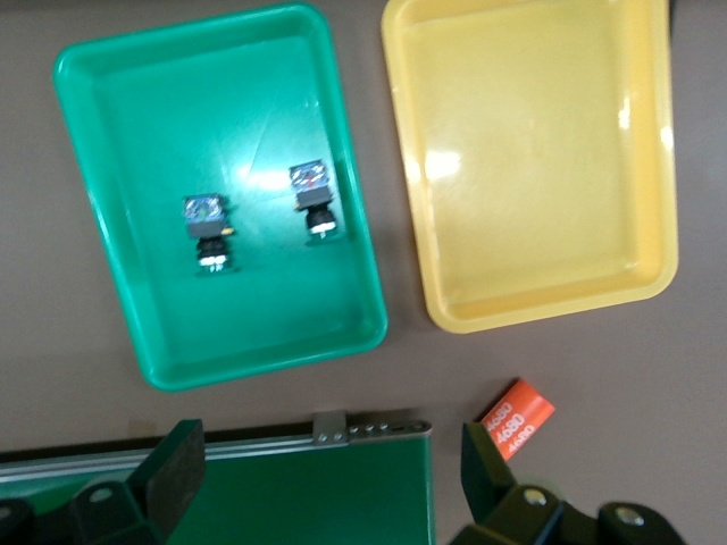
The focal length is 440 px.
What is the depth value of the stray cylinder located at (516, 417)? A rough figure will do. ~46 cm.
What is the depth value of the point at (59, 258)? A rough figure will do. ~44 cm.
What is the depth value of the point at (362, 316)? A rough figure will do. ~46 cm.
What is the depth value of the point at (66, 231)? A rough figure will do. ~43 cm.
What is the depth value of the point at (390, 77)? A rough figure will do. ~41 cm.
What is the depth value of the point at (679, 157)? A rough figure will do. ~46 cm.
